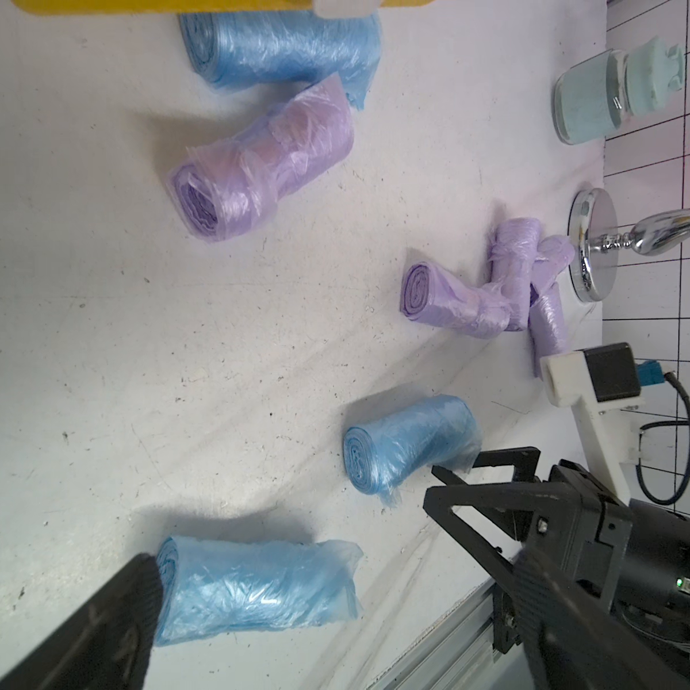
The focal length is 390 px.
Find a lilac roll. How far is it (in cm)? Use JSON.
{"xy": [234, 178], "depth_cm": 16.4}
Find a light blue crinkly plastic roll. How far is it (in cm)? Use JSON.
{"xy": [272, 585], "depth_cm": 18.7}
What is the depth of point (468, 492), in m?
0.227
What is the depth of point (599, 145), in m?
0.567
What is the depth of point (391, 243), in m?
0.284
